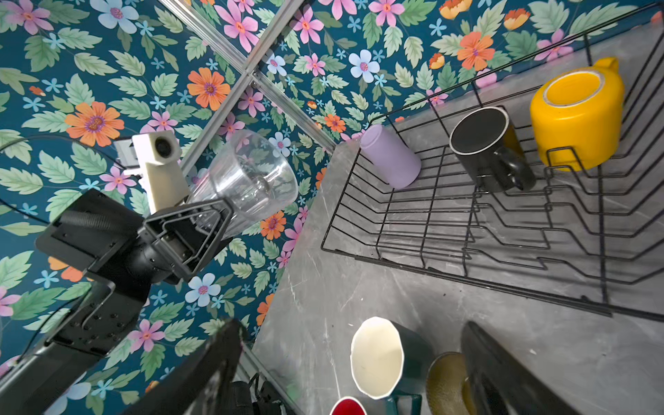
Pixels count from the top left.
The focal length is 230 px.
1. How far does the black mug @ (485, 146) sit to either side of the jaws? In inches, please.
right by 7.4
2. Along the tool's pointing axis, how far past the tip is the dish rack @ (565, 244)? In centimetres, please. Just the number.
18.1
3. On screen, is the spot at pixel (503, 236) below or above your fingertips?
Above.
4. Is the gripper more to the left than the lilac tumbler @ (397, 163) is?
Yes.
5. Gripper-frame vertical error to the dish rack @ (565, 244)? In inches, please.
down by 3.8
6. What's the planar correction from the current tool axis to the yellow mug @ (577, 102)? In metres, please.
right by 0.255, up by 0.062
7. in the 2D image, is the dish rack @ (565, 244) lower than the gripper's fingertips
No.
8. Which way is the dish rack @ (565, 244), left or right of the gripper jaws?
right
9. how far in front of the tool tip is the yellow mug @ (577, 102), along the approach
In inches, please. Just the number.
8.2
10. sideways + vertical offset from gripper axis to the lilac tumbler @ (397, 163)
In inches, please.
right by 4.4, down by 2.7
